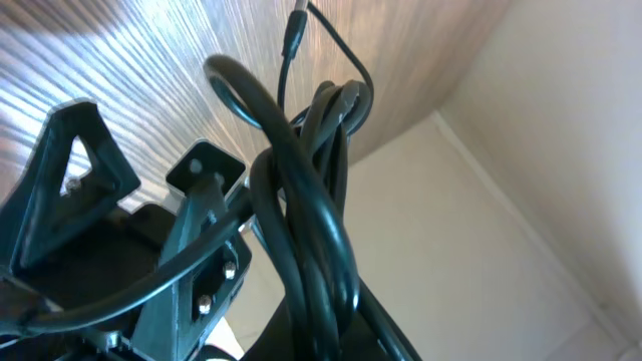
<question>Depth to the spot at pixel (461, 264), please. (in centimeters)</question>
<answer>~81.3 cm</answer>
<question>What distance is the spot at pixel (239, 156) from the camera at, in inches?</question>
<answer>~17.9 in</answer>
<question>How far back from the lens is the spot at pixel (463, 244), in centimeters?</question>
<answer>~82.5 cm</answer>
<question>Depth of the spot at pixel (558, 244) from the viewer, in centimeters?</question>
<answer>~79.5 cm</answer>
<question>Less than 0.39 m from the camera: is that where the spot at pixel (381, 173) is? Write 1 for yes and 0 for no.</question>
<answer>0</answer>
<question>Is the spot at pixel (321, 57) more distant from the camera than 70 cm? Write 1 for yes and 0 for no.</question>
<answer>0</answer>
